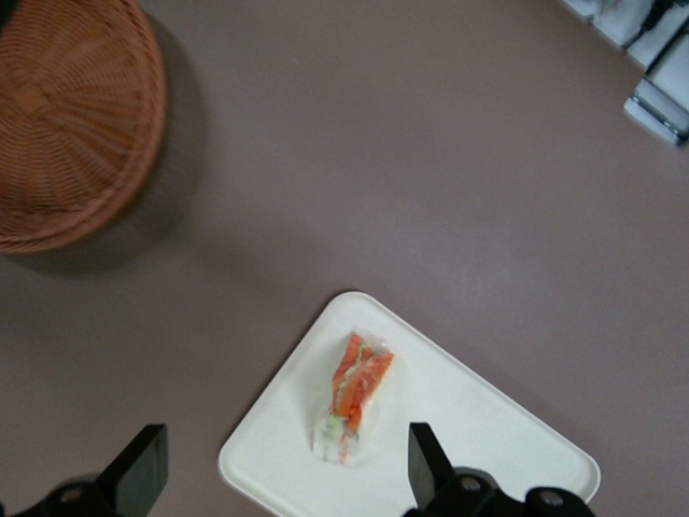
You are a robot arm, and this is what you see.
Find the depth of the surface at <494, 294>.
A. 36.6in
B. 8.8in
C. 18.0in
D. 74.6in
C. 18.0in
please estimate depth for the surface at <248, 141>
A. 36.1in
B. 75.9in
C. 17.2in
C. 17.2in
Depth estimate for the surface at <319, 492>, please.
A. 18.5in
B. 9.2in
A. 18.5in
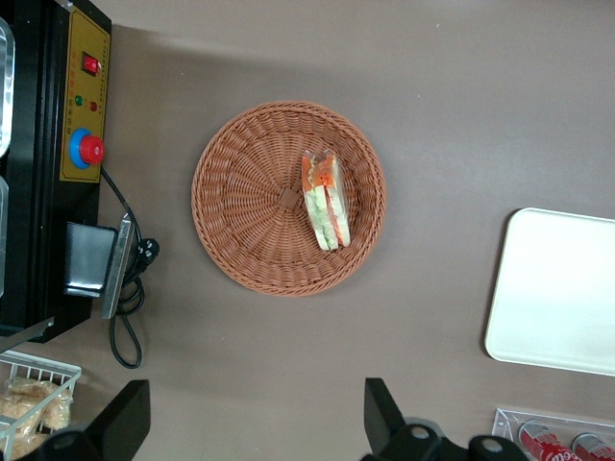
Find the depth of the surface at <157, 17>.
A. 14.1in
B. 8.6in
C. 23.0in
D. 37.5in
C. 23.0in
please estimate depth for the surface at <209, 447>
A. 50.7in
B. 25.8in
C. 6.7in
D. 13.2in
B. 25.8in
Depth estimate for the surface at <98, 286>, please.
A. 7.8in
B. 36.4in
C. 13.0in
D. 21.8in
D. 21.8in
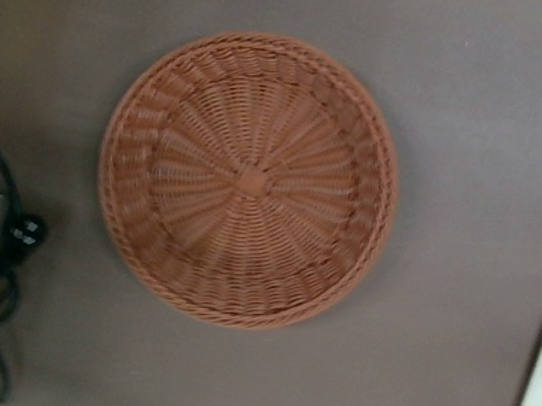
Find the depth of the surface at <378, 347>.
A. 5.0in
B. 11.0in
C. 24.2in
C. 24.2in
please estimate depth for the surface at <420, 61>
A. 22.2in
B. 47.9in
A. 22.2in
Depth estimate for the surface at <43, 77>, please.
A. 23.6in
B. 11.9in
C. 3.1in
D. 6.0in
A. 23.6in
